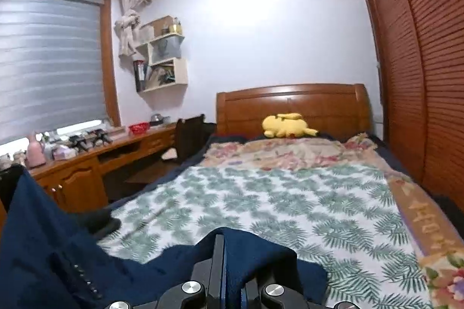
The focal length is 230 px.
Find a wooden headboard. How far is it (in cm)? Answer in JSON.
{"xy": [336, 109], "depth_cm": 187.1}
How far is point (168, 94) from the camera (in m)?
2.486
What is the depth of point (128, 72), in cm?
218.1
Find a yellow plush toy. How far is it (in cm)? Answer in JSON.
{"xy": [281, 125], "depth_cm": 189.0}
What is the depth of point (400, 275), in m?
0.402
